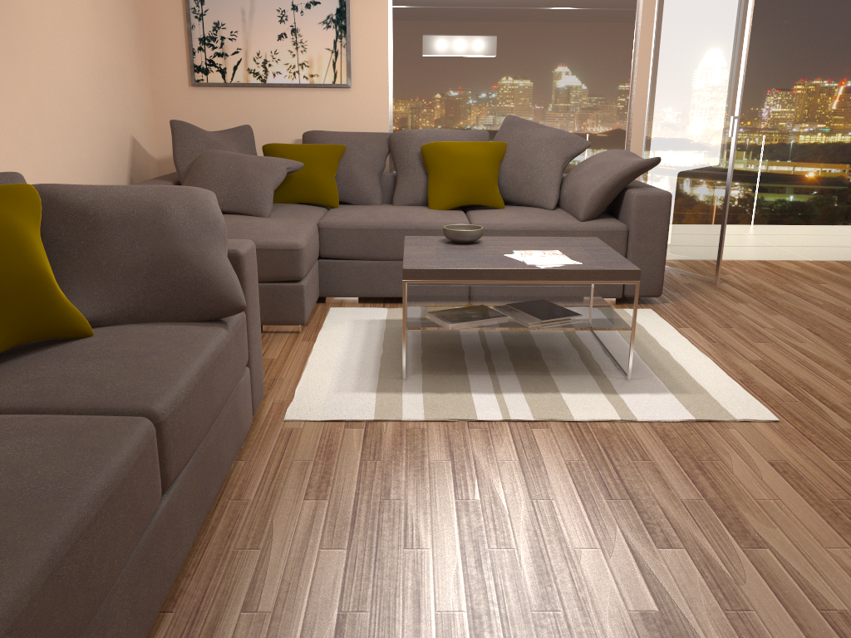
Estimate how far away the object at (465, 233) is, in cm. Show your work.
Edge pixels: (443, 232), (483, 232)
Actual size ~ 21.9 cm
Size in pixels = 483 - 443 = 40 px
Focal length ~ 740 px
Depth = focal length * actual size / size in pixels = 740 * 21.9 / 40 = 405.1 cm
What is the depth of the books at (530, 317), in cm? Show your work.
Edge pixels: (501, 313), (577, 313)
Actual size ~ 38.3 cm
Size in pixels = 577 - 501 = 76 px
Depth = focal length * actual size / size in pixels = 740 * 38.3 / 76 = 372.9 cm
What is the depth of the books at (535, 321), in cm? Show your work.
Edge pixels: (496, 307), (577, 315)
Actual size ~ 41.4 cm
Size in pixels = sqrt((577 - 496)**2 + (315 - 307)**2) = 81 px
Depth = focal length * actual size / size in pixels = 740 * 41.4 / 81 = 378.2 cm
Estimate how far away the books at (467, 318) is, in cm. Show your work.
Edge pixels: (429, 320), (504, 314)
Actual size ~ 37.6 cm
Size in pixels = sqrt((504 - 429)**2 + (320 - 314)**2) = 75 px
Depth = focal length * actual size / size in pixels = 740 * 37.6 / 75 = 371.0 cm
